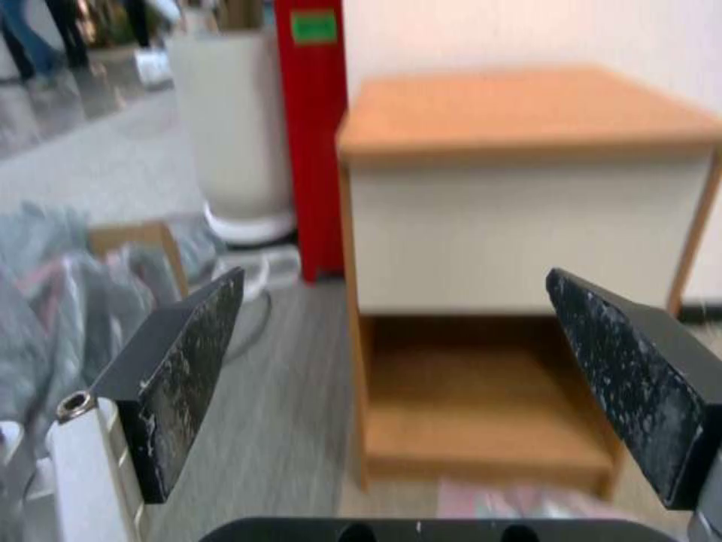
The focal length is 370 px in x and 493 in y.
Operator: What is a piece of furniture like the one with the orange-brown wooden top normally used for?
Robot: Storing things
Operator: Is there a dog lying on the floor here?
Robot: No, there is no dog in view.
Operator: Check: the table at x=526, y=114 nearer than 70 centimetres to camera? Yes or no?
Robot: Yes
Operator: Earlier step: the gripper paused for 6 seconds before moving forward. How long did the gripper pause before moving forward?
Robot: It paused for 6 seconds.
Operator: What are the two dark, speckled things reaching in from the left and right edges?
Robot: They are the fingers of the gripper.
